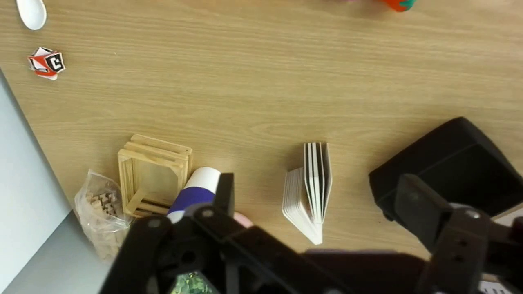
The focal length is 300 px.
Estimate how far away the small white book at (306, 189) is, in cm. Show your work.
True span ≈ 14.6 cm
Endpoints: (300, 230), (315, 142)
Span in pixels = √((315 − 300)² + (230 − 142)²) = 89 px
Distance from the camera = focal length × true span ÷ span in pixels = 300 × 14.6 ÷ 89 = 49.2 cm
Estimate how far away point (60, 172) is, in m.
0.64
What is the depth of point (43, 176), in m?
0.65
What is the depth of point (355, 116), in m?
0.46
